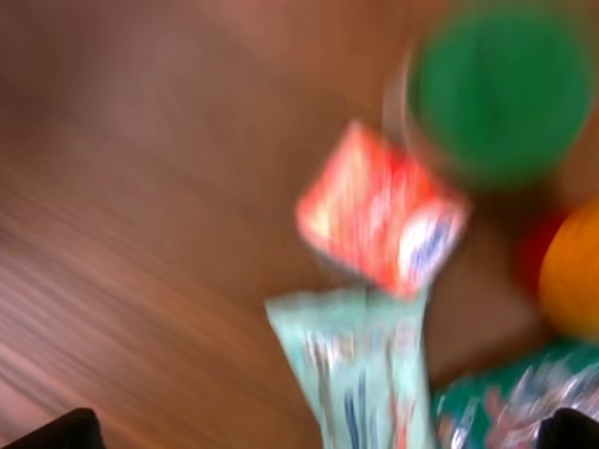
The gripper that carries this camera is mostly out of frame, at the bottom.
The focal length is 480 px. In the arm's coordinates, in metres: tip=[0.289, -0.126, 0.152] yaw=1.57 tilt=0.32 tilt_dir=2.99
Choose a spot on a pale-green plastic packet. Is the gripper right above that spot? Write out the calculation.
Pale-green plastic packet: at (348, 331)
Spot straight below the gripper: (310, 284)
Offset right in the picture ≈ 0.018 m
Offset up in the picture ≈ -0.019 m
Picture right, in the arm's axes = (cos(yaw), sin(yaw)) = (cos(1.57), sin(1.57)) = (0.001, 1.000)
Picture up, in the arm's axes = (-sin(yaw), cos(yaw)) = (-1.000, 0.001)
Move = offset right × picture right + offset up × picture up = 0.018 × (0.001, 1.000) + (-0.019) × (-1.000, 0.001) = (0.019, 0.018) m
New position = tip + move = (0.289, -0.126) + (0.019, 0.018) = (0.308, -0.108) m
Distance to move = √(0.019² + 0.018²) = 0.026 m
Lined up (within 0.02 m)? 0.026 ≥ 0.02, so no
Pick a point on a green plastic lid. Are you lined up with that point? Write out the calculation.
Green plastic lid: at (501, 94)
Spot straight below the gripper: (310, 284)
Offset right in the picture ≈ 0.066 m
Offset up in the picture ≈ 0.083 m
Picture right, in the arm's axes = (cos(yaw), sin(yaw)) = (cos(1.57), sin(1.57)) = (0.001, 1.000)
Picture up, in the arm's axes = (-sin(yaw), cos(yaw)) = (-1.000, 0.001)
Move = offset right × picture right + offset up × picture up = 0.066 × (0.001, 1.000) + 0.083 × (-1.000, 0.001) = (-0.083, 0.066) m
New position = tip + move = (0.289, -0.126) + (-0.083, 0.066) = (0.206, -0.060) m
Distance to move = √((-0.083)² + 0.066²) = 0.106 m
Lined up (within 0.02 m)? 0.106 ≥ 0.02, so no
